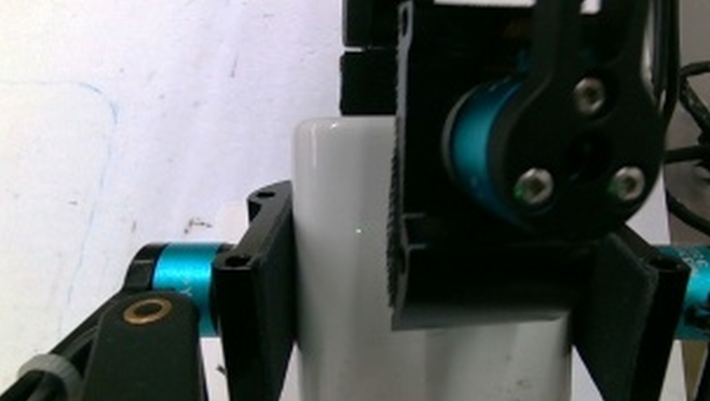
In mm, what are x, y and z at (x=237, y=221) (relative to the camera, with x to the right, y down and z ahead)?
(-60, 11, 266)

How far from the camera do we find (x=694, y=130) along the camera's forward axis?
89.5 centimetres

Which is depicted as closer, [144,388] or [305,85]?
[144,388]

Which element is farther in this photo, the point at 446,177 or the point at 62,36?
the point at 62,36

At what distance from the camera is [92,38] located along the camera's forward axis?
0.32m

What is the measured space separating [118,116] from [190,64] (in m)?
0.05

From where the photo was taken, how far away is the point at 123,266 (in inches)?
10.58

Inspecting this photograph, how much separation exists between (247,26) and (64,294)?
0.592 ft

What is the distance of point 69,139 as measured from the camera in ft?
0.98

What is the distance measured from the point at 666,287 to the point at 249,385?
0.198ft

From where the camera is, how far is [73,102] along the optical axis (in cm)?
30.8

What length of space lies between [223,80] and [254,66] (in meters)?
0.02

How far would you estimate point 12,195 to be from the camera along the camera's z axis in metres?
0.29

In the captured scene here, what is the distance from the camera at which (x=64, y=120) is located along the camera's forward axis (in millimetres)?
304

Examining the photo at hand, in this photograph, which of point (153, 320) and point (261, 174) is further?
point (261, 174)

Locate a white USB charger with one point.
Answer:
(355,284)

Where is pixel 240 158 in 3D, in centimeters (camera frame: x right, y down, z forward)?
(-6.2, -2.3, 28.3)

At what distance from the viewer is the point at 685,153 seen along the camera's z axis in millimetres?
829
